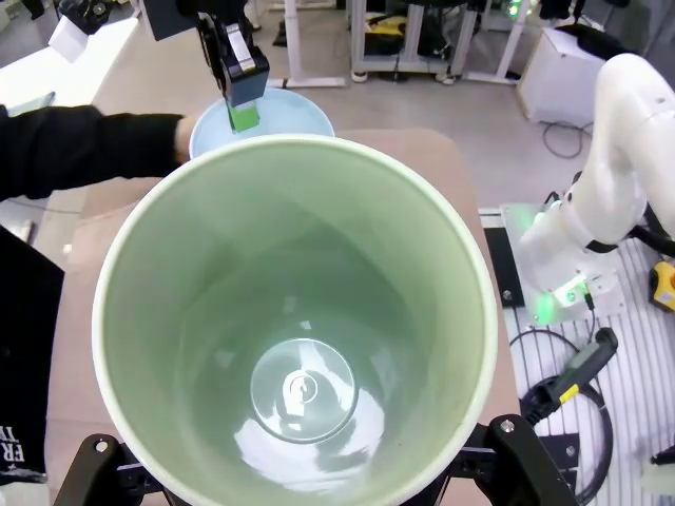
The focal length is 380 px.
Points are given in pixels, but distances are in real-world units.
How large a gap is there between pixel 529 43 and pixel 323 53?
4.644 ft

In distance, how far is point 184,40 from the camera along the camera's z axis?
85.85 inches

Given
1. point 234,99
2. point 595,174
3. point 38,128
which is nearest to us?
point 234,99

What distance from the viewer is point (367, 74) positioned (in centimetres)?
193.3

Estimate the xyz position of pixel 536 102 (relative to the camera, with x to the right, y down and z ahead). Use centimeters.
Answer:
(110.0, -84.3, 171.3)

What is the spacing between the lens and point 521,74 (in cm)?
195.6

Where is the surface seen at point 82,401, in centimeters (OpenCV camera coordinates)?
(-31.2, 17.7, 39.1)

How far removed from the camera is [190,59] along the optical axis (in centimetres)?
206.4

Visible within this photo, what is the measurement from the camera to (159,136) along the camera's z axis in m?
0.381

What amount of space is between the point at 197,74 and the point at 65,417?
6.957 ft

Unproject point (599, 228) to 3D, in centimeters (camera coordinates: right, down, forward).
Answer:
(37.5, -4.6, 43.9)

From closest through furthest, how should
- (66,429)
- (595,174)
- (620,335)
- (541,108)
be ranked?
1. (66,429)
2. (595,174)
3. (620,335)
4. (541,108)

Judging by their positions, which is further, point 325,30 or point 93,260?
point 325,30

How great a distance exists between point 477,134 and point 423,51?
532 millimetres

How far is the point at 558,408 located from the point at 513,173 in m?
1.445

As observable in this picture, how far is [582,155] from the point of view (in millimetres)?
1728

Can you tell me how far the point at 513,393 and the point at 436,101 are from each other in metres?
1.795

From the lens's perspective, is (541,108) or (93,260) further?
(541,108)

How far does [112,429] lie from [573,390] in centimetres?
65.0

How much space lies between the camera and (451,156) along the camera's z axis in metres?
0.551

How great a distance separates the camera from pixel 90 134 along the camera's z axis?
0.361 meters

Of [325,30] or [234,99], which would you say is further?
[325,30]

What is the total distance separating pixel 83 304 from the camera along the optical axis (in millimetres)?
448
